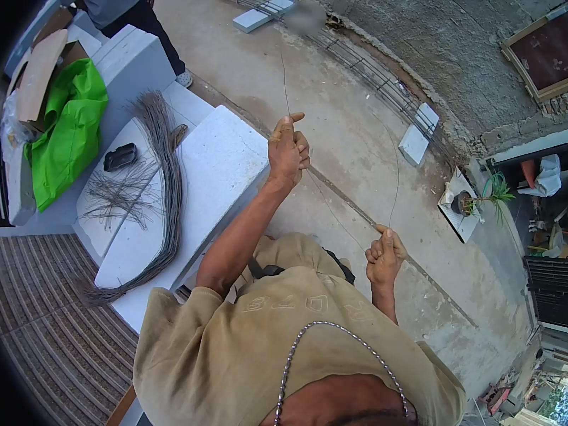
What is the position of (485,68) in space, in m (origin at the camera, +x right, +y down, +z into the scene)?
(1.322, -1.001, 0.731)

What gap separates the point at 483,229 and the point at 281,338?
2341 mm

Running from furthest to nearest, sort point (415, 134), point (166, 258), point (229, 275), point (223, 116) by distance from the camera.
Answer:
point (415, 134) → point (223, 116) → point (166, 258) → point (229, 275)

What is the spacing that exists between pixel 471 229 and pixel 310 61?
2049 millimetres

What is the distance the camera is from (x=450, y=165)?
1515mm

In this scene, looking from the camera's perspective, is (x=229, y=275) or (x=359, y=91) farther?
(x=359, y=91)

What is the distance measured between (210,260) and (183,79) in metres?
1.464

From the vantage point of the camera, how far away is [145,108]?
0.439m

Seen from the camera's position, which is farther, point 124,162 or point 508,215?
point 508,215

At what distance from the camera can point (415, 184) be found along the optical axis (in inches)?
58.70

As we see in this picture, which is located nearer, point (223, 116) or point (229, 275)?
point (229, 275)

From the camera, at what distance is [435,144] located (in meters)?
1.498

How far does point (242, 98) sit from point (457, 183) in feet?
6.149

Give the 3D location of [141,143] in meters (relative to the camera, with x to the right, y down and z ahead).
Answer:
(-0.356, -0.166, 0.438)

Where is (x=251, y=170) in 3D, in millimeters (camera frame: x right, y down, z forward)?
(-71, -92, 472)

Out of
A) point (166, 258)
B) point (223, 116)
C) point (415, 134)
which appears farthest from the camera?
point (415, 134)

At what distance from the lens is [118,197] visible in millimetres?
420

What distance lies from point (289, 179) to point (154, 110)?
41.2cm

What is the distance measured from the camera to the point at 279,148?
34.0 centimetres

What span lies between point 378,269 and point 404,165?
141.8 centimetres

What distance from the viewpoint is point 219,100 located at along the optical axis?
1.344 meters

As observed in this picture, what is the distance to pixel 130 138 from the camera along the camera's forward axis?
434mm

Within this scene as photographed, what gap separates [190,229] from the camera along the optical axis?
17.75 inches
